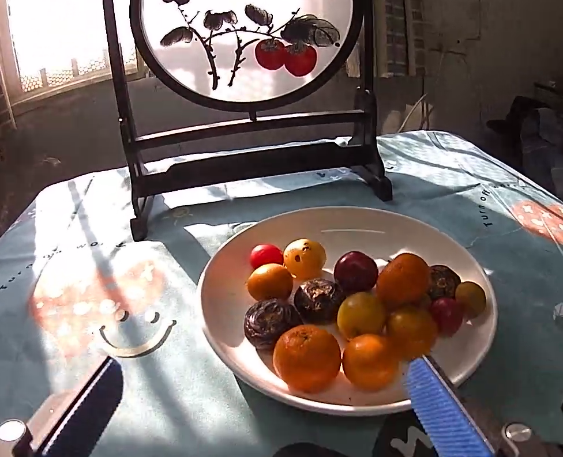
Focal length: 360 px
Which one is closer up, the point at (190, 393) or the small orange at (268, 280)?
Closer: the point at (190, 393)
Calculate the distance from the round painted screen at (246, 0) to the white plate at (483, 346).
Close to 45.9cm.
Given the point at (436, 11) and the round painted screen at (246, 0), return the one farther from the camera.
Probably the point at (436, 11).
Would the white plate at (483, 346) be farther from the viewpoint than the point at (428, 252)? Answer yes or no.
no
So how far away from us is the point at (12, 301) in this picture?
Estimated at 30.1cm.
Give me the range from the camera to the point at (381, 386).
21.7cm from the camera.
